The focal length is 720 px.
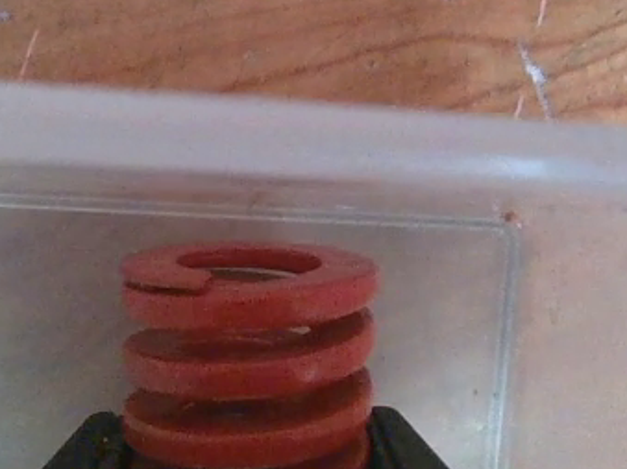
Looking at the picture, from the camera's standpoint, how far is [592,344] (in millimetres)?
120

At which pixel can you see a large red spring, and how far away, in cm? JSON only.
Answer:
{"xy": [248, 405], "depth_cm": 7.7}

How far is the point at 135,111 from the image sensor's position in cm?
9.7

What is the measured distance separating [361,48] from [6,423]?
73mm

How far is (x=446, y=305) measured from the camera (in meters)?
0.11

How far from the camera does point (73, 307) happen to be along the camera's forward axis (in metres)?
0.10

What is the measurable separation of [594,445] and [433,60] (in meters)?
0.07

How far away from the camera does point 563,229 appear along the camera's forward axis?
0.380ft

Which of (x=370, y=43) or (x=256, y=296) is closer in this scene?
(x=256, y=296)

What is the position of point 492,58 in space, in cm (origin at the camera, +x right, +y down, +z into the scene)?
(2.7, -2.6, 10.9)

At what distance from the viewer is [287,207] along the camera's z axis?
104mm

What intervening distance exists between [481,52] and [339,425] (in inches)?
2.38

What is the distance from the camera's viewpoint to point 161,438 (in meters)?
0.07

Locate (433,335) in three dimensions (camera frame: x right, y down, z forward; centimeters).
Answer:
(1.8, 1.5, 11.2)

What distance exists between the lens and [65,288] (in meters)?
0.10

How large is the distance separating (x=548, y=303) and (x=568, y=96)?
0.03 metres

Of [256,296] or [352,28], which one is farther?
[352,28]
